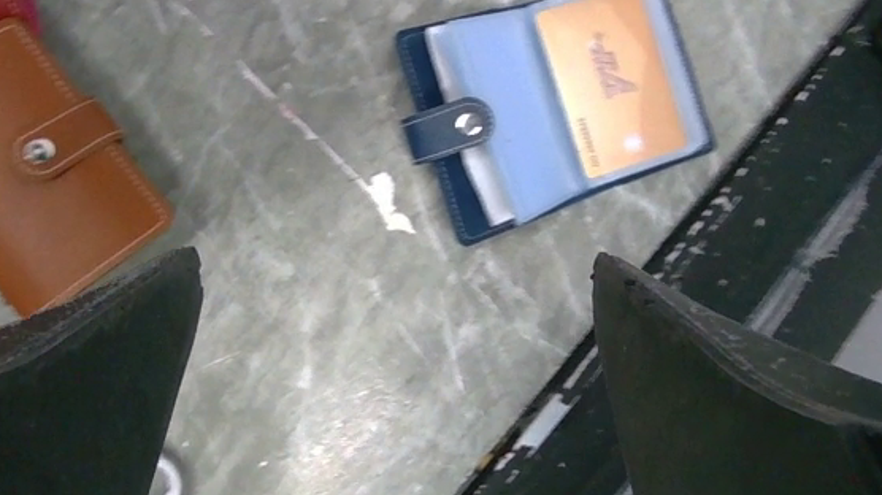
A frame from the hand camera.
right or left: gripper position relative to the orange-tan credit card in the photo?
left
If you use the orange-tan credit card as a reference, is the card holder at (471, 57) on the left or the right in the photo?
left
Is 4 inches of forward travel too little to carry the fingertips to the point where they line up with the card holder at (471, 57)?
yes
